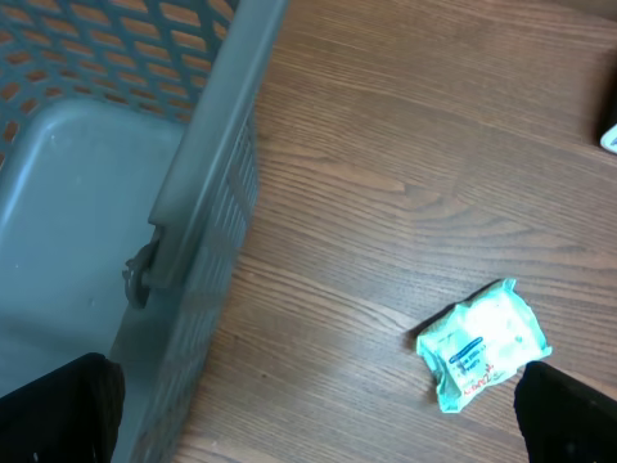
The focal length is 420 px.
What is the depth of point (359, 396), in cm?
38.2
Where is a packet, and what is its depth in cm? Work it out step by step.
Pixel: (483, 340)
Edge pixels: (432, 372), (533, 315)
Size in pixels = sqrt((533 - 432)**2 + (372 - 315)**2) = 116 px
Real size ~ 10.4 cm
Depth = focal length * real size / size in pixels = 420 * 10.4 / 116 = 37.7 cm
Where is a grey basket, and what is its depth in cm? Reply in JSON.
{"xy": [63, 89], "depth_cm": 38.5}
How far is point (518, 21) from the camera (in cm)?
44.7
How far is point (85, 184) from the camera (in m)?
0.393
